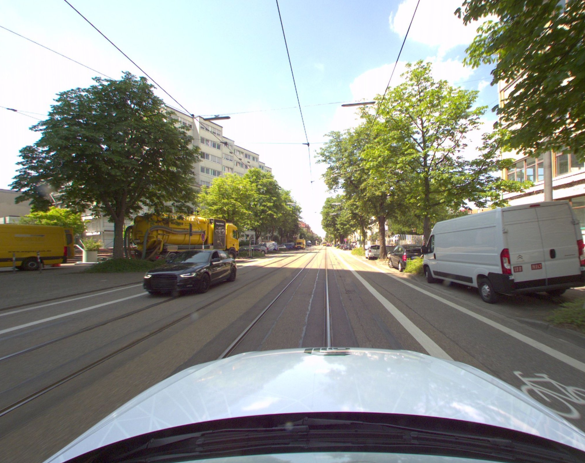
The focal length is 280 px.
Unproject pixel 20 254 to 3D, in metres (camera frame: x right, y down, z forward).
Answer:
(-14.84, 1.27, 17.38)

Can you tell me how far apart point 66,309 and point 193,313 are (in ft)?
12.0

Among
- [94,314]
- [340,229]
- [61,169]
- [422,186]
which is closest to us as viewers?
[94,314]

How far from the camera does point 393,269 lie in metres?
17.2

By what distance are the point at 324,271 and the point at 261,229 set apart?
1327 inches

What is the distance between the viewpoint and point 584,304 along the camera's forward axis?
4399mm

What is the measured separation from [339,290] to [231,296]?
3403mm

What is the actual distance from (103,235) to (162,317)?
117ft

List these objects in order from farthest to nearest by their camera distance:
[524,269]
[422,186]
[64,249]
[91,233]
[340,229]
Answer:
[340,229] > [91,233] > [64,249] > [422,186] > [524,269]

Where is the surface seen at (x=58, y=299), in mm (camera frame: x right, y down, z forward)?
(-7185, 2101, 9613)

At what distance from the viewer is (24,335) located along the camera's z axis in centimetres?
549

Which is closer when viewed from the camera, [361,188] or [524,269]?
[524,269]

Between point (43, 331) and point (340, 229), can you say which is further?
point (340, 229)

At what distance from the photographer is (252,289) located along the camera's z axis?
9931mm

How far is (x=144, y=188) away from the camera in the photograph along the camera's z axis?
1930 centimetres

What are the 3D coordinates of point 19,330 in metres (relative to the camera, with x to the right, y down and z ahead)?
(-5.06, 1.84, 5.86)

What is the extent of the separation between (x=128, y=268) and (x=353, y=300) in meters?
14.5

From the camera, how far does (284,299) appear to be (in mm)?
8088

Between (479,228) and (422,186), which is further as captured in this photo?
(422,186)

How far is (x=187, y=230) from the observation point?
71.8ft

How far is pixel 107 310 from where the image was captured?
746 centimetres

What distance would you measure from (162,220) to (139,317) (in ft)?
50.6

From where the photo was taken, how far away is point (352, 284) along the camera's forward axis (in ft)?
34.3
